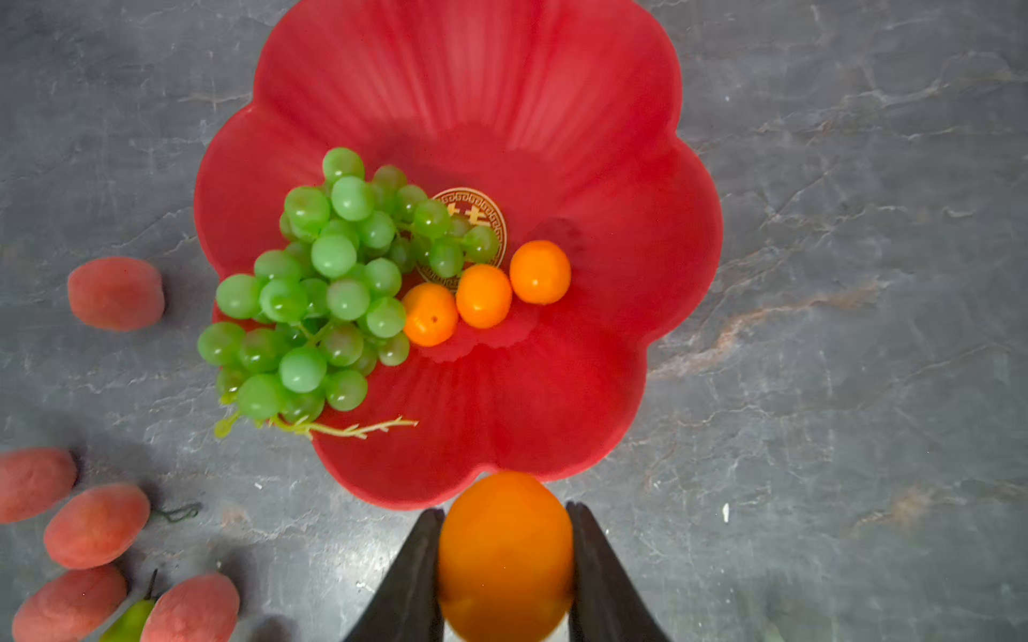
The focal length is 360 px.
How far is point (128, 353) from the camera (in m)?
0.248
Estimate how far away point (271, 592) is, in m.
0.222
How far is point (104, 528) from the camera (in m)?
0.205
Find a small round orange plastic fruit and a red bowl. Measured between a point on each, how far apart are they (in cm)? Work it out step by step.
Small round orange plastic fruit: at (483, 290), depth ≈ 18.6 cm
Red bowl: at (515, 99), depth ≈ 20.5 cm
Difference in the image plane ≈ 10.5 cm
Depth difference = 20.5 - 18.6 = 1.9 cm
Distance = √(difference in the image plane² + depth difference²) = √(10.5² + 1.9²) = 10.7 cm
